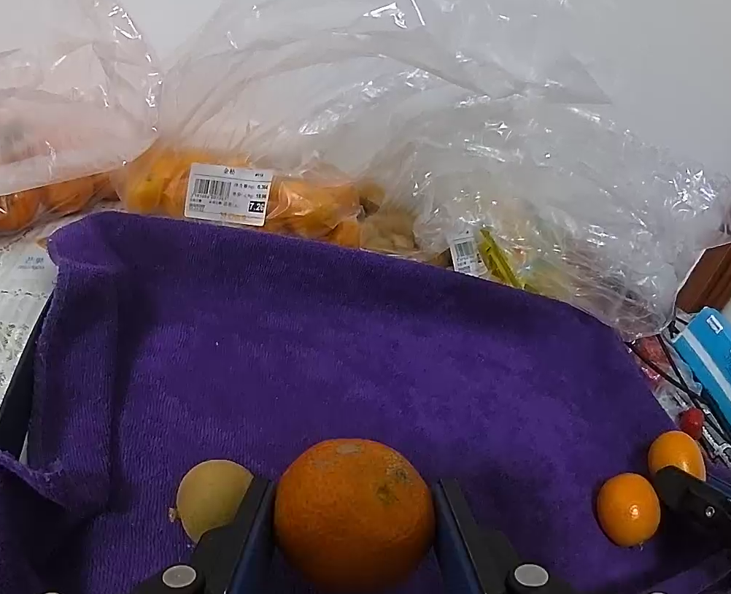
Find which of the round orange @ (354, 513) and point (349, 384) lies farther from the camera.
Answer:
Point (349, 384).
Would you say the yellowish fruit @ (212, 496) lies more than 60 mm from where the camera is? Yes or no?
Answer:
Yes.
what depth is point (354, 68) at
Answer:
Approximately 216 mm.
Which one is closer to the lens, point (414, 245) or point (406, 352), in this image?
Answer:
Point (406, 352).
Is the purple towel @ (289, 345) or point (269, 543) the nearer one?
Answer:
Point (269, 543).
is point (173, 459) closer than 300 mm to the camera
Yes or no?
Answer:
Yes.
